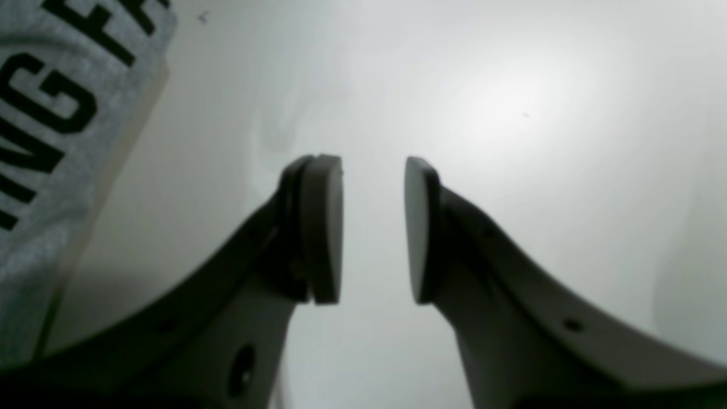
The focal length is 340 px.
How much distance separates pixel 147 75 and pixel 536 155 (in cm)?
25.4

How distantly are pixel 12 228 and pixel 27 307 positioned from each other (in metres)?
0.038

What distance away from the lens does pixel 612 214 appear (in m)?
0.276

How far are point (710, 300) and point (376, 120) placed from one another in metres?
0.372

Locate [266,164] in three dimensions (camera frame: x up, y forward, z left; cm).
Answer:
(2.3, 19.8, 5.6)

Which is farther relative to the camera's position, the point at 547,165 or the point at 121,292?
the point at 547,165

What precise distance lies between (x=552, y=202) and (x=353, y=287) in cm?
16.7

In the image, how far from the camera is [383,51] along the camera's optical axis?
222 mm

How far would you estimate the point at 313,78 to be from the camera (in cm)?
20.8

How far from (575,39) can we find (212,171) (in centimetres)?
28.6

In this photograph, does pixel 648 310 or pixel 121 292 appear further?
pixel 648 310

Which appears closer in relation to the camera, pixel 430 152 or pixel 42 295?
pixel 42 295

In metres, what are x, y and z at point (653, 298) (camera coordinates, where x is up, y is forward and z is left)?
(-0.083, 0.291, -0.256)

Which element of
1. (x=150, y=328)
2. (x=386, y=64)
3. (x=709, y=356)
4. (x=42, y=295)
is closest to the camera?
(x=150, y=328)

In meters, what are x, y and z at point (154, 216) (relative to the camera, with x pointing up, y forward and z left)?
(-0.006, 0.182, 0.109)

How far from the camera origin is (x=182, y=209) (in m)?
0.186

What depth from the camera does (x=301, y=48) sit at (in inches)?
8.12

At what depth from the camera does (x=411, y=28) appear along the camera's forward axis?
0.748 feet

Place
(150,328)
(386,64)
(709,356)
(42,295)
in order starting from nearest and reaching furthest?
(150,328)
(42,295)
(386,64)
(709,356)

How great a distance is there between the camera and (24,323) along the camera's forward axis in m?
0.163

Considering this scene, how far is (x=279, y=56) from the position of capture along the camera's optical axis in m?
0.202

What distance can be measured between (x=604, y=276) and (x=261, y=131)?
0.286m

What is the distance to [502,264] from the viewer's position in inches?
2.72
